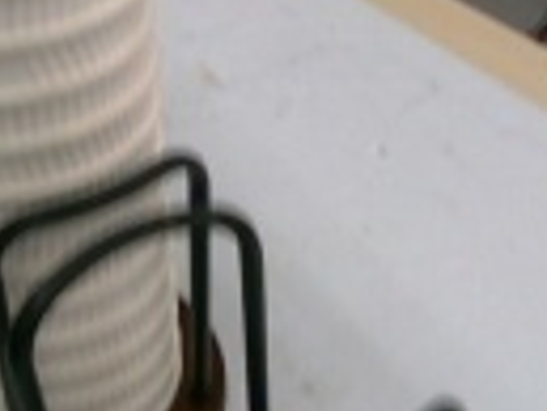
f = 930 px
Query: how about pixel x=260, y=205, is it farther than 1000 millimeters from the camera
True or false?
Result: False.
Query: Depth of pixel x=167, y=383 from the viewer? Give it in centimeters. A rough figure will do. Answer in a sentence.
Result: In this image, the depth of pixel x=167, y=383 is roughly 32 centimeters.
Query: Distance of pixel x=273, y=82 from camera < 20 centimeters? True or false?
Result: False.
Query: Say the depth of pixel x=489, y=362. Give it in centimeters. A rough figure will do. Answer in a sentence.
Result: From the viewpoint of this photo, pixel x=489, y=362 is 36 centimeters away.
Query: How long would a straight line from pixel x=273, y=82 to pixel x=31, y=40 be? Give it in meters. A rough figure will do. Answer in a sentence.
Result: Taking depth into account, pixel x=273, y=82 and pixel x=31, y=40 are 0.30 meters apart.
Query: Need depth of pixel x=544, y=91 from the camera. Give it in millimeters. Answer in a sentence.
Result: Relative to the camera, pixel x=544, y=91 sits at a depth of 526 millimeters.
